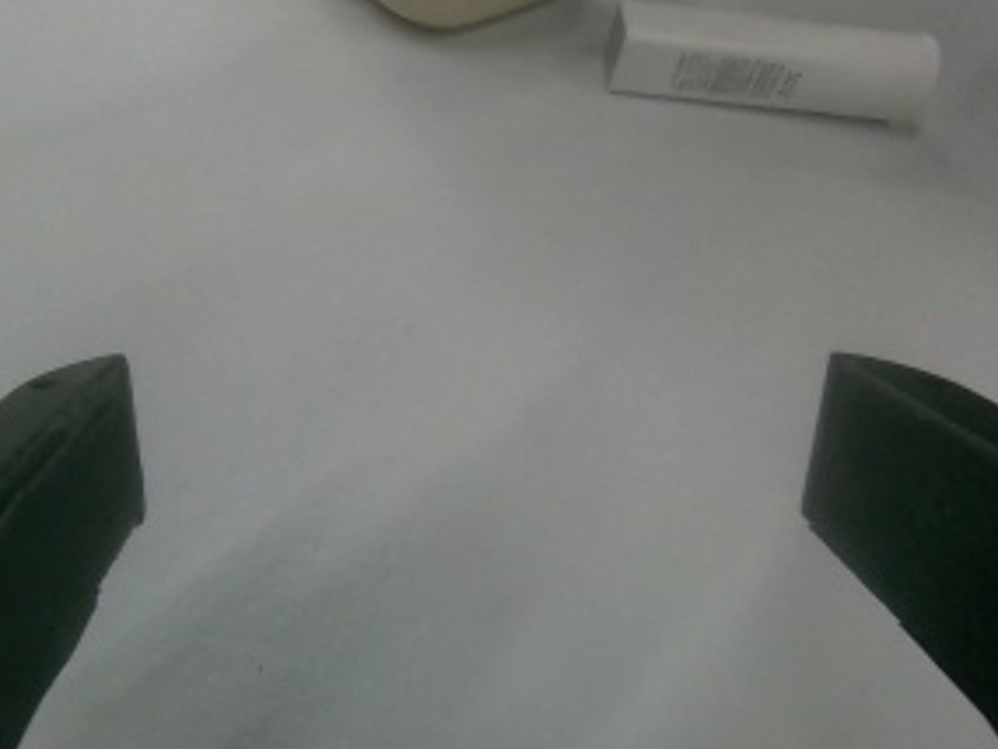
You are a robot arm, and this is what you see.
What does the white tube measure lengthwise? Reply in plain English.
The length of the white tube is about 92 mm.

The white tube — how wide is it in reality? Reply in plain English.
Measured across, the white tube comes to 23 mm.

